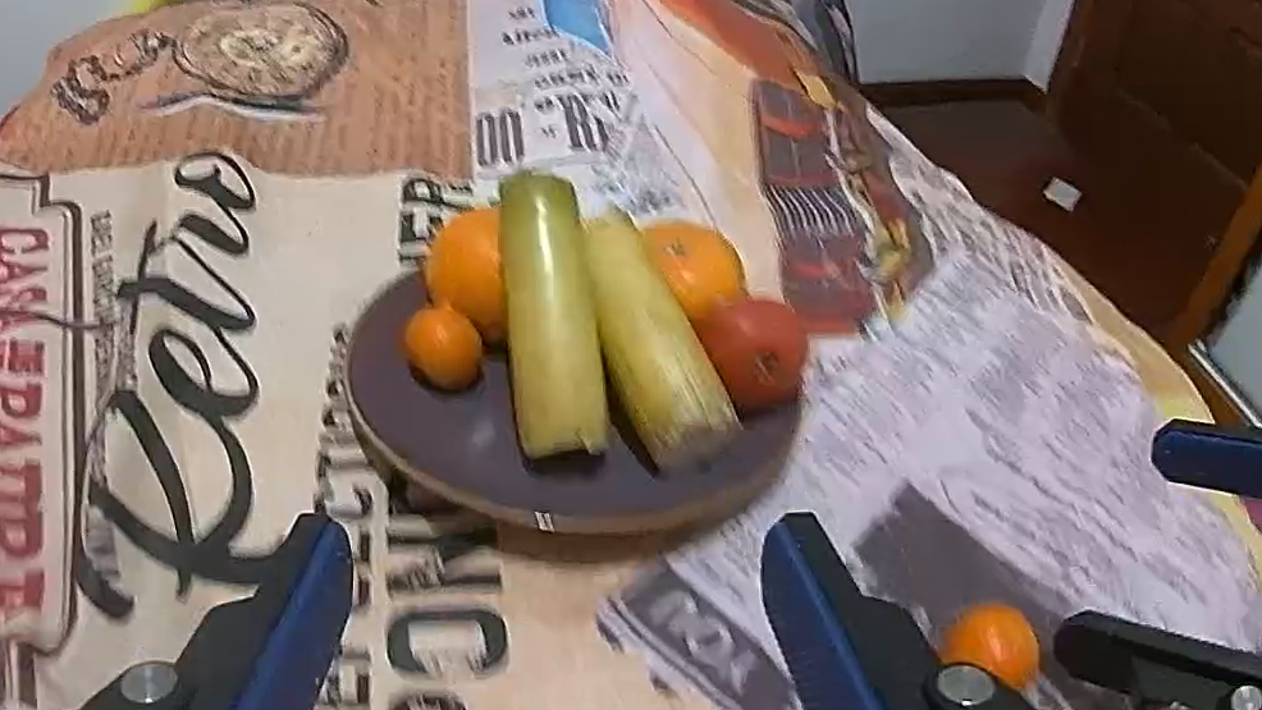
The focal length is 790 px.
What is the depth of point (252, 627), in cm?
8.5
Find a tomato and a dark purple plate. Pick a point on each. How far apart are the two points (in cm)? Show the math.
Tomato: at (754, 340), depth ≈ 30.4 cm
Dark purple plate: at (456, 445), depth ≈ 29.9 cm
Difference across the image ≈ 12.3 cm
Depth difference = 30.4 - 29.9 = 0.5 cm
Distance = sqrt(difference across the image^2 + depth difference^2) = sqrt(12.3^2 + 0.5^2) = 12.3 cm
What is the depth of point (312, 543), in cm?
10.5
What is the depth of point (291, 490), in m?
0.29
